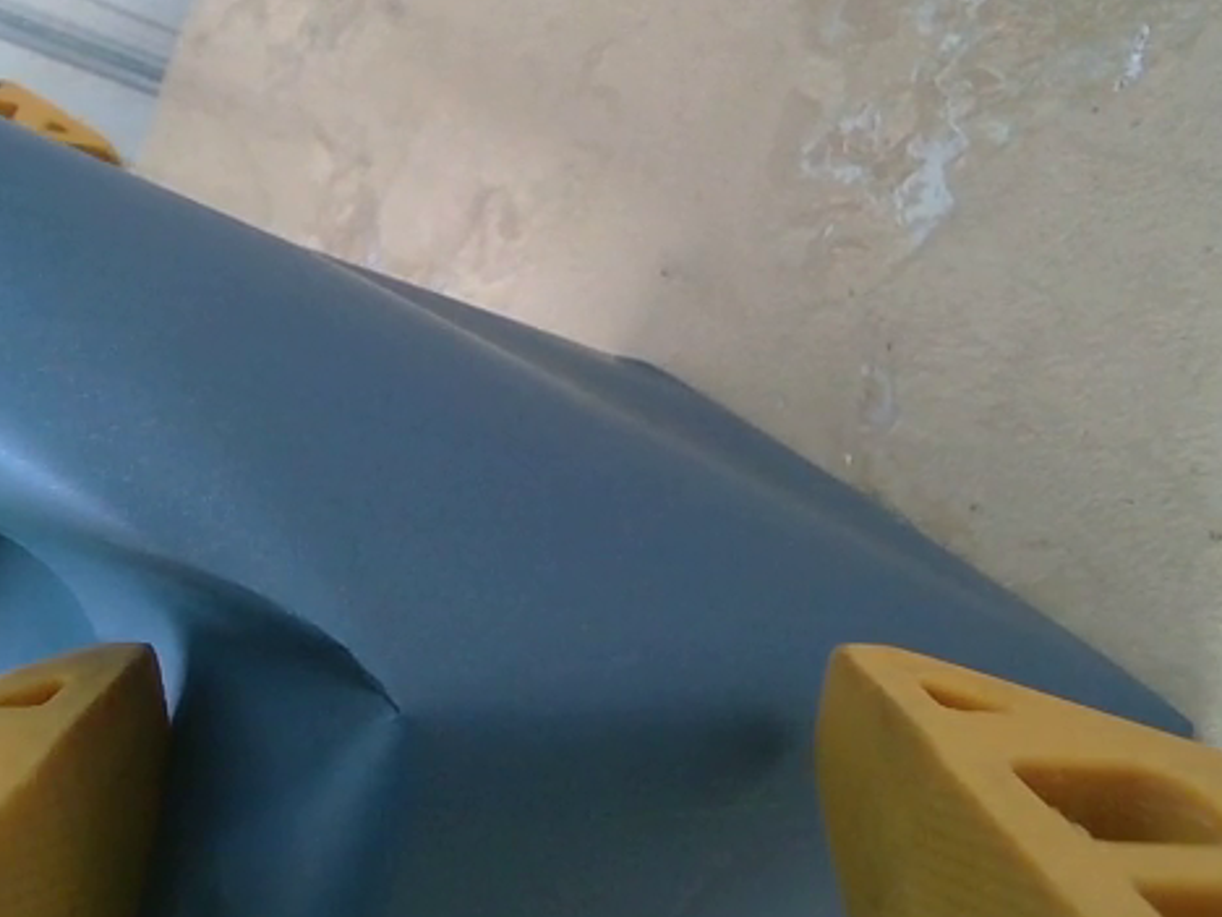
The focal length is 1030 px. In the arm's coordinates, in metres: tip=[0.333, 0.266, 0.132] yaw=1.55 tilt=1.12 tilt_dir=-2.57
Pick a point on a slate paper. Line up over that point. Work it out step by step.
Slate paper: pixel (523, 487)
Where the gripper would land: (497, 694)
Gap right in the picture ≈ 0.005 m
Gap up in the picture ≈ 0.018 m
Picture right, in the arm's axes = (cos(yaw), sin(yaw)) = (cos(1.55), sin(1.55)) = (0.021, 1.000)
Picture up, in the arm's axes = (-sin(yaw), cos(yaw)) = (-1.000, 0.021)
Move = gap right · picture right + gap up · picture up = 0.005 · (0.021, 1.000) + 0.018 · (-1.000, 0.021) = (-0.018, 0.005) m
Target = tip + move = (0.333, 0.266) + (-0.018, 0.005) = (0.315, 0.271) m
Length of the move = √((-0.018)² + 0.005²) = 0.019 m
Lined up to begin with (within 0.02 m)? 0.019 < 0.02, so yes
